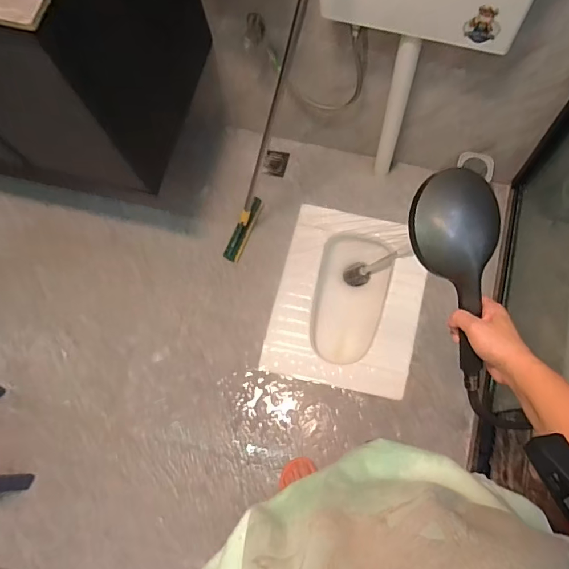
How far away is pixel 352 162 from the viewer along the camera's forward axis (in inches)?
59.46

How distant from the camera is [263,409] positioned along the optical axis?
50.05 inches

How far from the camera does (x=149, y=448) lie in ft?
4.22

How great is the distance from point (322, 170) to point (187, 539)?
117.1cm

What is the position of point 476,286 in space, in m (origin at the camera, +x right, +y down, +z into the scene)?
(0.222, 0.003, 0.489)

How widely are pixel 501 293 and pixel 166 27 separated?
1.09 metres

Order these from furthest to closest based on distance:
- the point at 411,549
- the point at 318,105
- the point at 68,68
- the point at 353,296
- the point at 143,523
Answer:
the point at 353,296 → the point at 318,105 → the point at 143,523 → the point at 68,68 → the point at 411,549

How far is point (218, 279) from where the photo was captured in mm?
1419

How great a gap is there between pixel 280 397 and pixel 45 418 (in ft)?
2.19

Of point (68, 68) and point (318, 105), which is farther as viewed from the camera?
point (318, 105)

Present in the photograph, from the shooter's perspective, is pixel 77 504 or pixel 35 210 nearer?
pixel 77 504

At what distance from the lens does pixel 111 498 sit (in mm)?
1255

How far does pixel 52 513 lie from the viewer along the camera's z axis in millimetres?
1246

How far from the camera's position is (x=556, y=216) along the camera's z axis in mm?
1336

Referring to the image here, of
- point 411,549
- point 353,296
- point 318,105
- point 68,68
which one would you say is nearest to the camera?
point 411,549

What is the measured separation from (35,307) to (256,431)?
77.4 centimetres

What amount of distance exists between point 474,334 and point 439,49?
2.790ft

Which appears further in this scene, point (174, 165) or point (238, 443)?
point (174, 165)

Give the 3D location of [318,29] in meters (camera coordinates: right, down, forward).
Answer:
(0.087, -0.586, 1.079)

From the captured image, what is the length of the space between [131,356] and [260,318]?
38.9 centimetres

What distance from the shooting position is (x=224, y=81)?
1.41 meters

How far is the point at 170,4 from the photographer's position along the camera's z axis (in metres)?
0.95

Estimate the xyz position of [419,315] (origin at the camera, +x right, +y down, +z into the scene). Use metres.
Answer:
(0.413, 0.094, 1.305)
